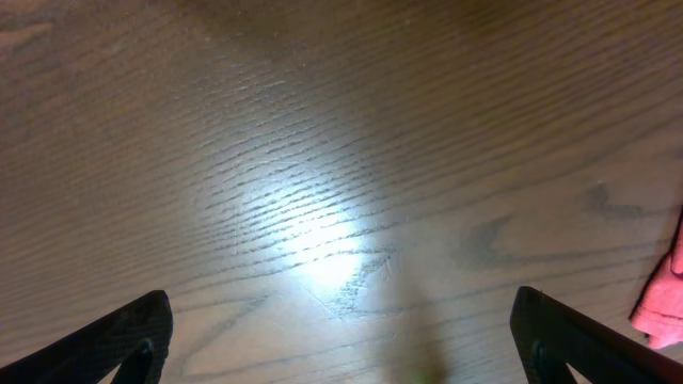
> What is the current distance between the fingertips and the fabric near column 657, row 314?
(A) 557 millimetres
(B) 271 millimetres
(B) 271 millimetres
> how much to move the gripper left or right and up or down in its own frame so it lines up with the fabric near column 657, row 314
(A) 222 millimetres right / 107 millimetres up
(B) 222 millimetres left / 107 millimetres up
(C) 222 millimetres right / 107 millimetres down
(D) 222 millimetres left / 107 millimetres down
(C) 222 millimetres right / 107 millimetres down
